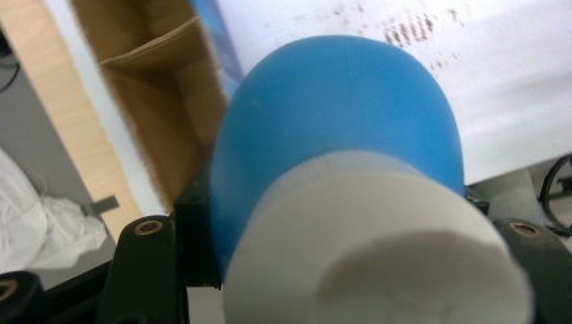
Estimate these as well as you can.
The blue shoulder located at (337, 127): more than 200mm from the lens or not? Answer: nope
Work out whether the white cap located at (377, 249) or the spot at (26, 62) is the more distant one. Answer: spot at (26, 62)
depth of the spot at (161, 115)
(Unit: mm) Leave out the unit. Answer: 332
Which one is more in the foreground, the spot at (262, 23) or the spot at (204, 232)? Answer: spot at (204, 232)
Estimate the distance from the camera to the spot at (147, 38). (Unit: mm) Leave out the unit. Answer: 375
